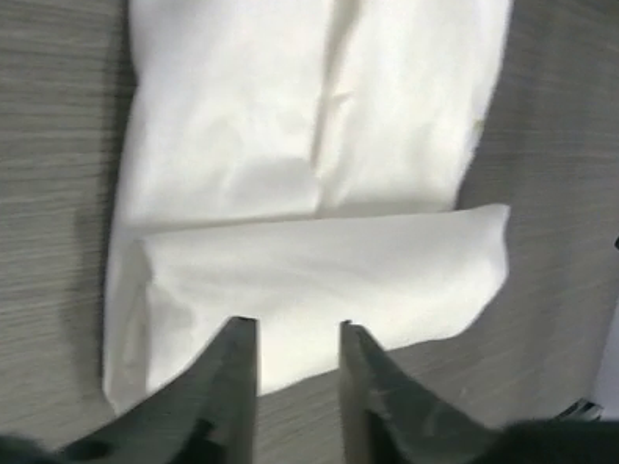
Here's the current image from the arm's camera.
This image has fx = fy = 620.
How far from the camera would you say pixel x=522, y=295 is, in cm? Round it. 51 centimetres
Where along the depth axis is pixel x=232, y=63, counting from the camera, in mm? 227 millimetres
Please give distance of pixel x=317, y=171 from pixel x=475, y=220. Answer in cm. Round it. 11 centimetres
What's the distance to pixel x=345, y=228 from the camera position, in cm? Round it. 28 centimetres
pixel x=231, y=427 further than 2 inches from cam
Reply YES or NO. YES
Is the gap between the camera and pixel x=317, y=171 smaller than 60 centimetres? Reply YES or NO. YES
